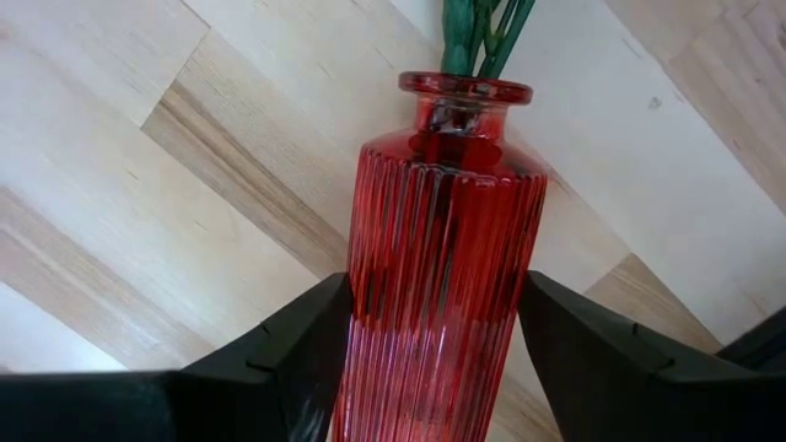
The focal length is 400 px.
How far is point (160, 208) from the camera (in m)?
0.141
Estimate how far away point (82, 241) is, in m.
0.147
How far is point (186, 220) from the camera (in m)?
0.142
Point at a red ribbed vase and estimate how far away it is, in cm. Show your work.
Position in the image: (432, 270)
Edges: (348, 251), (524, 273)
Apparent size = √((524 - 348)² + (273 - 251)²) = 177 px
True size ≈ 4.7 cm
Depth = focal length × true size / apparent size = 400 × 4.7 / 177 = 10.6 cm
